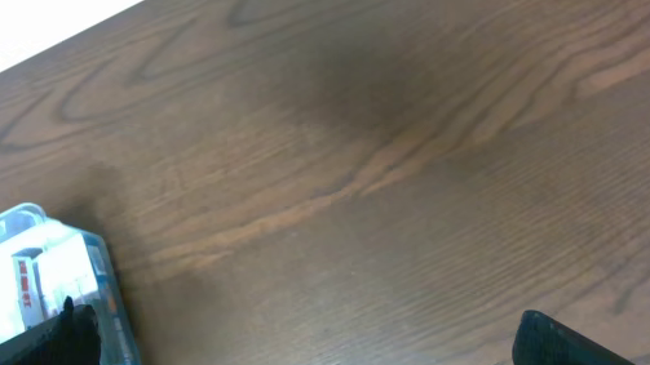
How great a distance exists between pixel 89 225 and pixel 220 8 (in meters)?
0.29

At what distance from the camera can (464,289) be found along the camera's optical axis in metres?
0.37

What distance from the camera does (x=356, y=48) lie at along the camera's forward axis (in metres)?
0.46

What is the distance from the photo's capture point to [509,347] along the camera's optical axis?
35.4cm

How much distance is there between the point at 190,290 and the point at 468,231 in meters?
0.27

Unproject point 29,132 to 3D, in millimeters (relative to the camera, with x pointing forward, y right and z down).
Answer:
(497, -364, -62)

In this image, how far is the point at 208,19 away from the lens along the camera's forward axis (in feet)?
1.64

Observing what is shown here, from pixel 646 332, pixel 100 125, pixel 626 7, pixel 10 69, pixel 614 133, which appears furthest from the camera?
pixel 10 69

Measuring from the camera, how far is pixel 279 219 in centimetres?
41.6

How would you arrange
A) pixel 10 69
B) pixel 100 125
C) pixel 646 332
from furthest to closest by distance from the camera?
1. pixel 10 69
2. pixel 100 125
3. pixel 646 332

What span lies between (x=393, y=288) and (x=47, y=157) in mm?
424

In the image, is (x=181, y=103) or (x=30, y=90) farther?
(x=30, y=90)

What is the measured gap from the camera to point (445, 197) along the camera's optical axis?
1.302ft

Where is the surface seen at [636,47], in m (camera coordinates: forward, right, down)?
(0.408, 0.294, -0.128)

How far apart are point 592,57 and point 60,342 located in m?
0.48

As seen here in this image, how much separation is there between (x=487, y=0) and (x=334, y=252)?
0.31 metres

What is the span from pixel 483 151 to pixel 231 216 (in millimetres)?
254

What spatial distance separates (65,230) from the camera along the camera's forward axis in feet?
1.30

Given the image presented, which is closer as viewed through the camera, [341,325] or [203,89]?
[341,325]

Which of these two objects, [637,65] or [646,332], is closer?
[646,332]

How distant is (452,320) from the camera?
0.37 metres

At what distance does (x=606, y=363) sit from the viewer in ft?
0.23

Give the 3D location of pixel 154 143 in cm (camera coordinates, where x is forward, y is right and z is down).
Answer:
(46.4, -19.2, -4.4)
